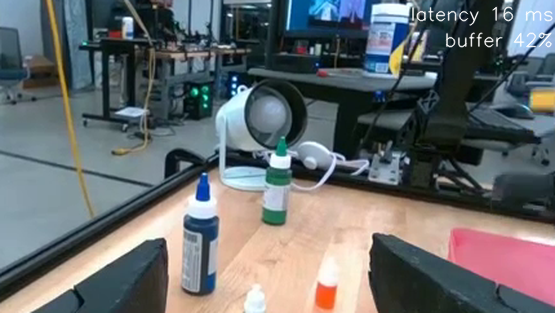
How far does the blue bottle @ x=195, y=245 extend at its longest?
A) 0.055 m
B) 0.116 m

B) 0.116 m

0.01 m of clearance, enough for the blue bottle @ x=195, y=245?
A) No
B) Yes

A) No

